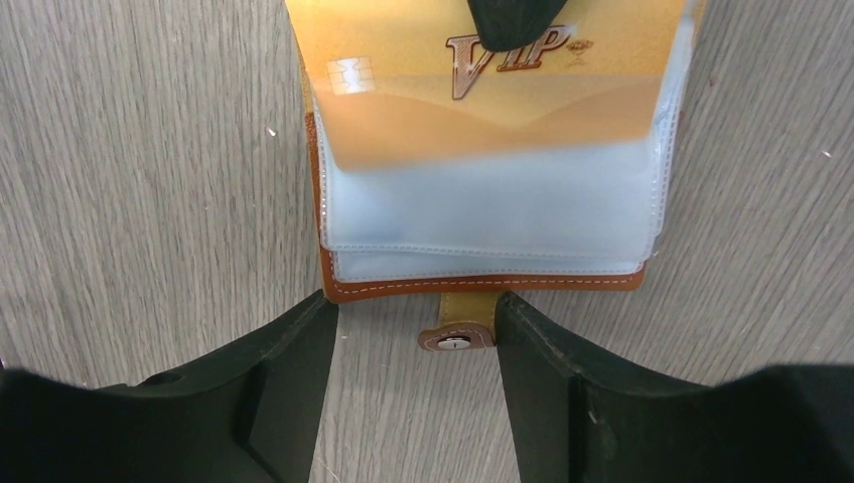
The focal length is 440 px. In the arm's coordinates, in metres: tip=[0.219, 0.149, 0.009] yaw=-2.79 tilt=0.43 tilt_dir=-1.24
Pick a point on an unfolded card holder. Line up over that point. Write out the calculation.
Unfolded card holder: pixel (483, 285)
Spot straight below the gripper: (413, 295)
Offset right in the picture ~ 0.023 m
Offset up in the picture ~ 0.012 m
Picture right, in the arm's axes = (cos(yaw), sin(yaw)) = (cos(-2.79), sin(-2.79)) = (-0.939, -0.344)
Picture up, in the arm's axes = (-sin(yaw), cos(yaw)) = (0.344, -0.939)
Move = offset right * picture right + offset up * picture up = 0.023 * (-0.939, -0.344) + 0.012 * (0.344, -0.939) = (-0.017, -0.019) m
Goal = tip + move = (0.219, 0.149) + (-0.017, -0.019) = (0.202, 0.130) m
Distance to move = sqrt((-0.017)**2 + (-0.019)**2) = 0.025 m
Lined up already (within 0.02 m)? 0.025 >= 0.02, so no
